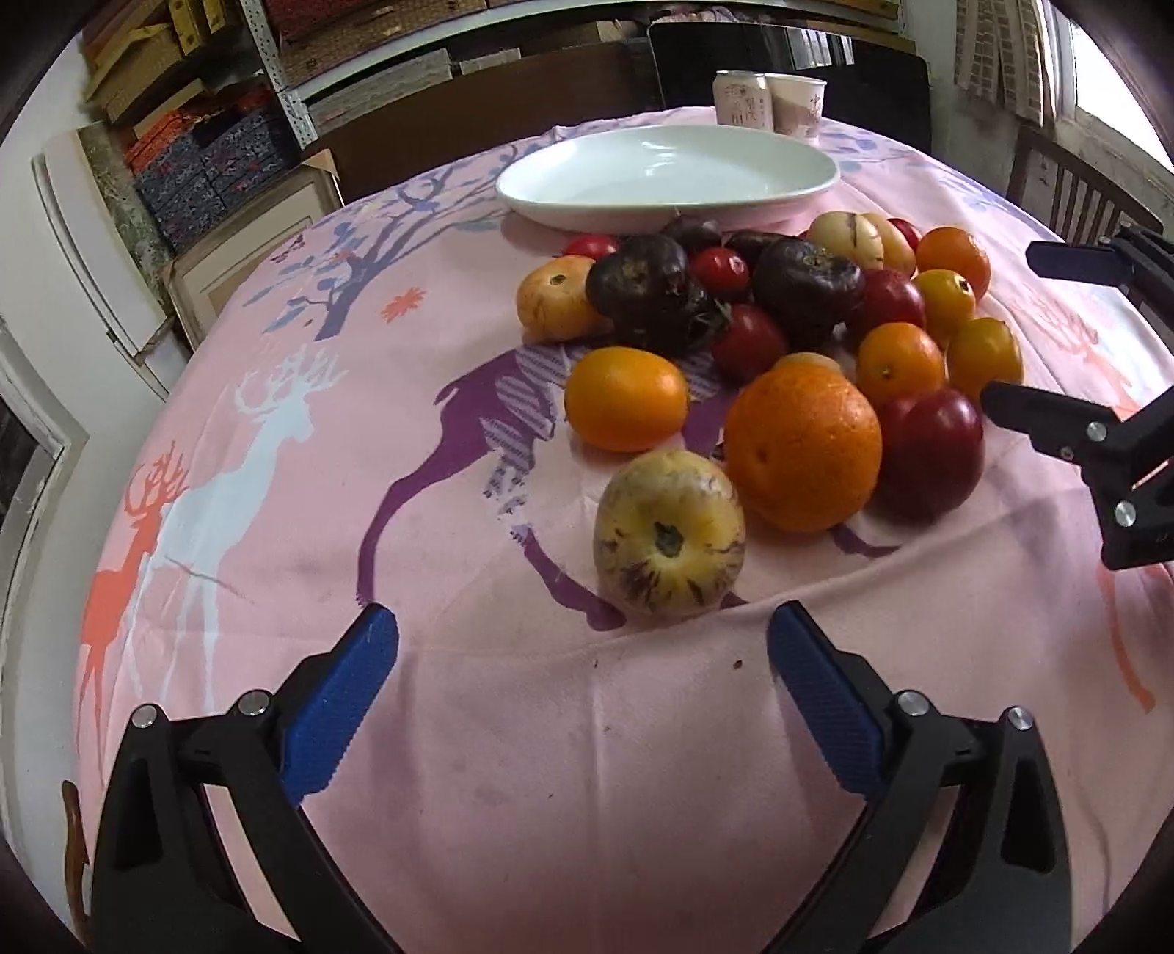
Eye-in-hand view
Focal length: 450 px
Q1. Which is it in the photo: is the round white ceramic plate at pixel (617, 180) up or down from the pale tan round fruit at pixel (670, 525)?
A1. up

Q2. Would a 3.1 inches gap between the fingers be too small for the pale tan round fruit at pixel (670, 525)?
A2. no

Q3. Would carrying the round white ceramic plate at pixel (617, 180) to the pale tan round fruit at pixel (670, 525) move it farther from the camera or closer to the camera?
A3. closer

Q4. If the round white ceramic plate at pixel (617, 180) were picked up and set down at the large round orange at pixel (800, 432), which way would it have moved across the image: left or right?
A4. right

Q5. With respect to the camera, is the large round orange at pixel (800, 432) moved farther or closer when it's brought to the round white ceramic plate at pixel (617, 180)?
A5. farther

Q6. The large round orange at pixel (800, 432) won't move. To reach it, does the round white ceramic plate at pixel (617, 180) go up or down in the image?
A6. down

